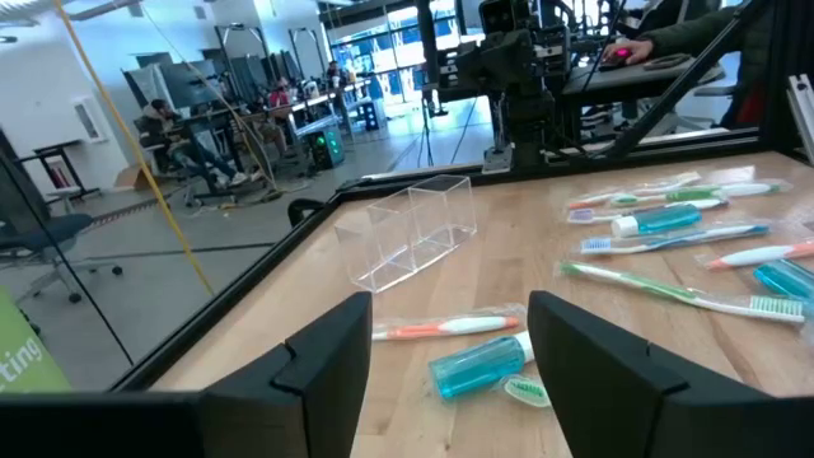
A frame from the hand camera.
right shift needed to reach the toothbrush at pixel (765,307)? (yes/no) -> yes
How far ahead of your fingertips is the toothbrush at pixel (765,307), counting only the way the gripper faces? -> 17.7 cm ahead.
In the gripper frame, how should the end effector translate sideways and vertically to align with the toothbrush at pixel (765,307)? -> It's 26.0 cm right and 10.4 cm down.
